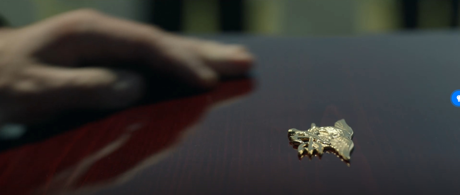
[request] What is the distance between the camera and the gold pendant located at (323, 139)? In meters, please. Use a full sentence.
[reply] In camera coordinates, the gold pendant located at (323, 139) has a depth of 0.356 m.
